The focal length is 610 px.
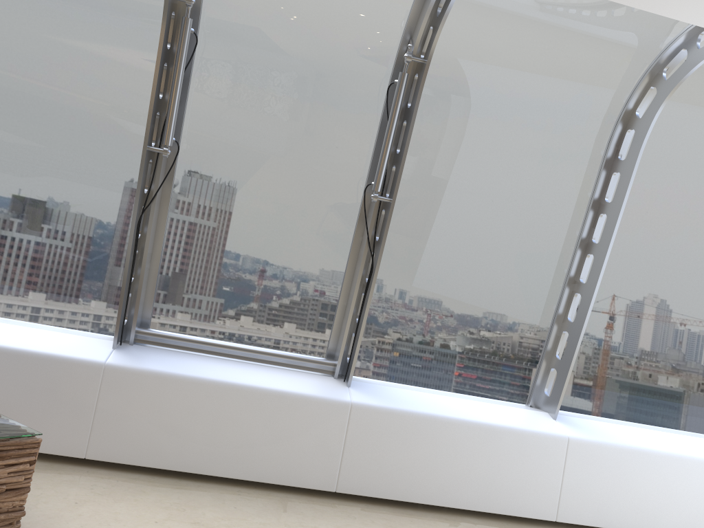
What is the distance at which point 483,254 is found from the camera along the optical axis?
436cm

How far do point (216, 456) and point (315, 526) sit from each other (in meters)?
0.80

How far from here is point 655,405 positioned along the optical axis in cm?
483

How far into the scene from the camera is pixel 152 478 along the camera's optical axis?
367 centimetres

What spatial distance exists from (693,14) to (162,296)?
11.4ft

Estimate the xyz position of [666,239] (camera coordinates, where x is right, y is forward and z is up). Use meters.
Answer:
(2.32, 4.50, 0.18)

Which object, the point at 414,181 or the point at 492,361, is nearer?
the point at 414,181

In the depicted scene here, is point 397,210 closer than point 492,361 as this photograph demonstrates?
Yes

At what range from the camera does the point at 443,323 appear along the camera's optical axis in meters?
4.45

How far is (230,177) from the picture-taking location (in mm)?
4030

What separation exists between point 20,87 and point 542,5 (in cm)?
321

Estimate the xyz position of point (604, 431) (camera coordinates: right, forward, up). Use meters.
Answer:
(1.82, 4.40, -1.21)

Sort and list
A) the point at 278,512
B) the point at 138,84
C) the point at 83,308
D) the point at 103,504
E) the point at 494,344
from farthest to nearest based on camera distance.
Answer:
the point at 494,344, the point at 83,308, the point at 138,84, the point at 278,512, the point at 103,504

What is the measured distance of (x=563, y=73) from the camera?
401 cm

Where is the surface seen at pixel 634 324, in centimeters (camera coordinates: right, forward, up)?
(215, 464, -46)

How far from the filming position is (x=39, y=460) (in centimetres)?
362

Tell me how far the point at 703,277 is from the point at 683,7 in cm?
243

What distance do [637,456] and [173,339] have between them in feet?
10.8

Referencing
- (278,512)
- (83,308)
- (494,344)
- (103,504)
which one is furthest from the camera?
(494,344)

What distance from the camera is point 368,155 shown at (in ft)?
13.5

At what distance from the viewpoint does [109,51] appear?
3769 millimetres

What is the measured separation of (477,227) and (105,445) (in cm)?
280

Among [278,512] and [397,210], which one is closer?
[278,512]
